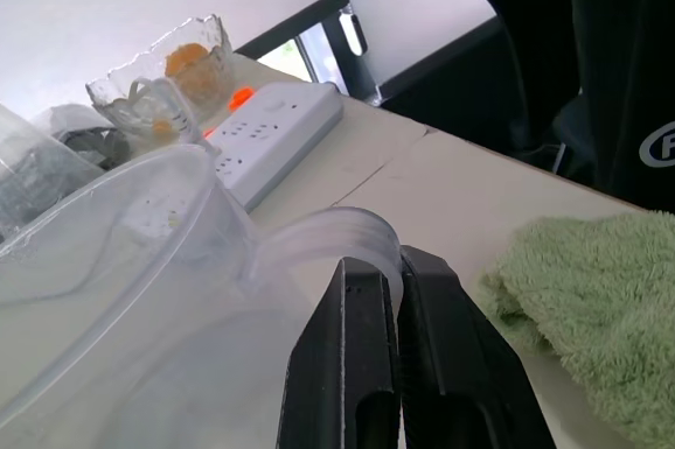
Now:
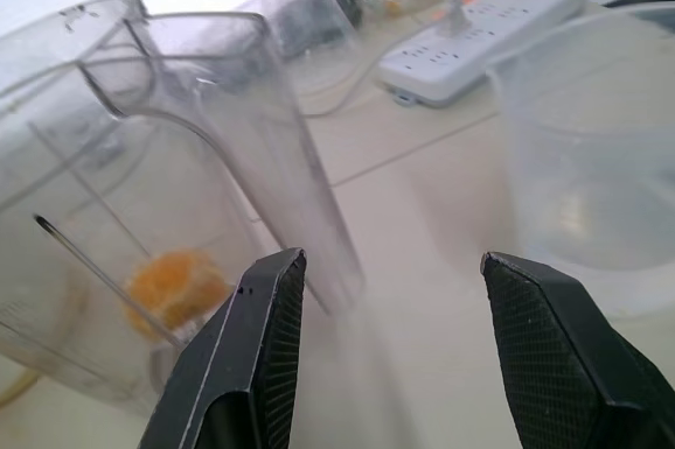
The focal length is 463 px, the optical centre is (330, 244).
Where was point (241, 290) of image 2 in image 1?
on the gripper
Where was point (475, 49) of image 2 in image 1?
[224, 185]
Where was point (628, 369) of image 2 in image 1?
on the gripper
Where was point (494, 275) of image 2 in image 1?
on the gripper
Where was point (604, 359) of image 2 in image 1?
on the gripper
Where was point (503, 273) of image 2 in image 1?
on the gripper
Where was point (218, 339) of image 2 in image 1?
on the gripper
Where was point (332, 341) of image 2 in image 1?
out of view
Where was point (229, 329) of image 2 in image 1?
on the gripper
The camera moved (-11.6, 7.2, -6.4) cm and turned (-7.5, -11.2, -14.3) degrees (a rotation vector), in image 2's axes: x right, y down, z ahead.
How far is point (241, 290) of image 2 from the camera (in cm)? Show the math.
In image 1: it moves with the camera, so can't triangulate
Depth: about 7.5 cm
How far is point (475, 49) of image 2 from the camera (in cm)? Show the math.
In image 1: (224, 185)
Lens distortion: small
With the camera's turn undone = (224, 185) rotated by (7.5, 11.2, 14.3) degrees = (339, 111)
Shift in x = 339 - 475 = -136 px
Pixels from centre = 339 - 330 = 9 px
Depth = (focal length * move right - pixels from centre * move ahead) / shift = (463 * (-11.6) - 9 * (-6.4)) / (-136) = (-5370.8 - (-57.6)) / (-136) = -5313.2 / (-136) = 39.1 cm
